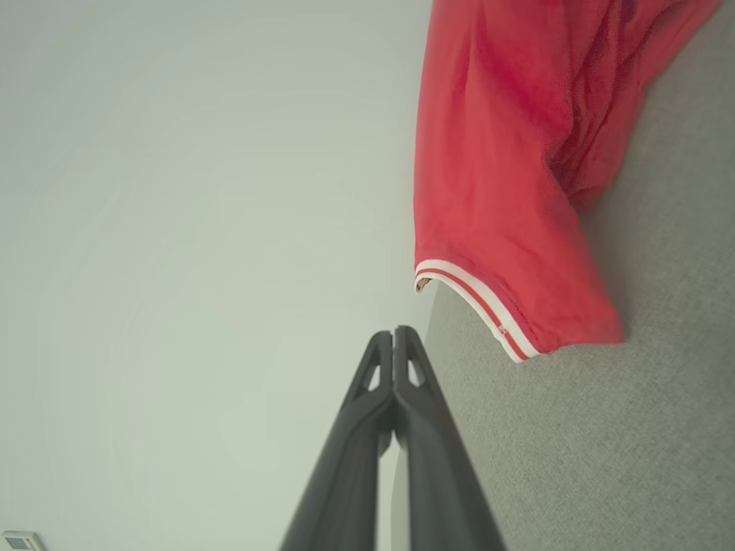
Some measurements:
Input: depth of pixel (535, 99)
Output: 19.1 cm
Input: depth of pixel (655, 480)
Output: 14.0 cm
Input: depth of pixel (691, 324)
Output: 13.6 cm
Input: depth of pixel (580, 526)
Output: 17.3 cm
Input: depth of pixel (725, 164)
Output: 13.3 cm
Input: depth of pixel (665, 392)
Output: 14.2 cm
